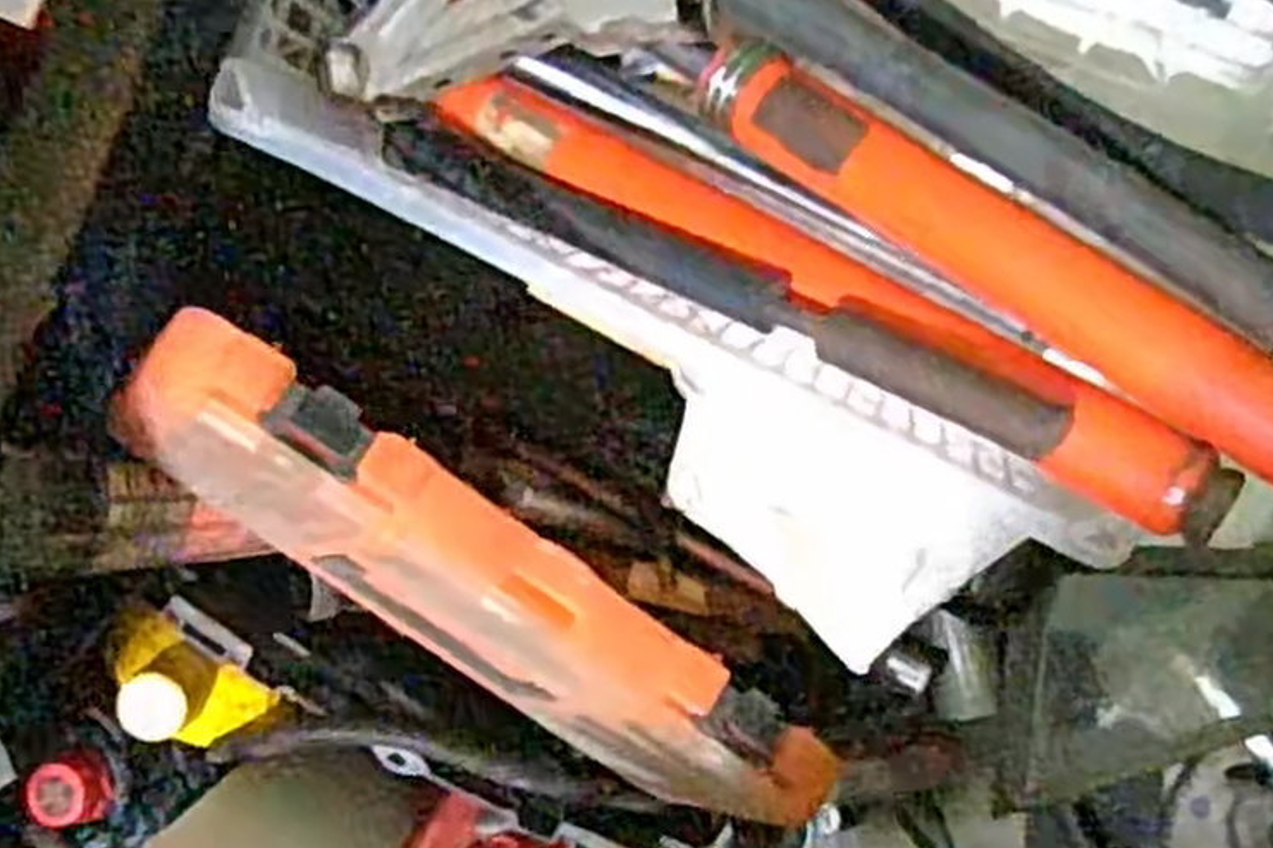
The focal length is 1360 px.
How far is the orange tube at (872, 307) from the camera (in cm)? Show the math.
Endpoints: (445, 98), (1224, 515)
Physical size ≈ 36.5 cm
Size in the image = √((1224 - 445)² + (515 - 98)²) = 884 px
Distance = focal length · physical size / size in the image = 1360 · 36.5 / 884 = 56.2 cm
